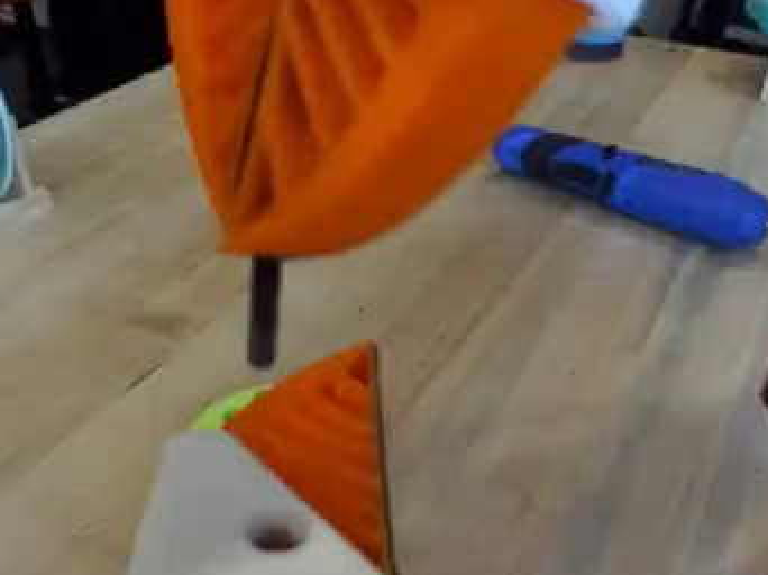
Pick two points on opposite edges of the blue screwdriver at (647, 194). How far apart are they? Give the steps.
True size ≈ 4.1 cm
Edge pixels: (639, 219), (658, 161)
Apparent size = √((658 − 639)² + (219 − 161)²) = 61 px
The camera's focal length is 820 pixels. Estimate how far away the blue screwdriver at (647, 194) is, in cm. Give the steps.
Distance = focal length × true size / apparent size = 820 × 4.1 / 61 = 55.1 cm
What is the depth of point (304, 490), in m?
0.148
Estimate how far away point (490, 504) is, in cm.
37.1
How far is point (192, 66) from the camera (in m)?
0.129
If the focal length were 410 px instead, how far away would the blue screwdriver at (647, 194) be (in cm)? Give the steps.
Distance = focal length × true size / apparent size = 410 × 4.1 / 61 = 27.6 cm
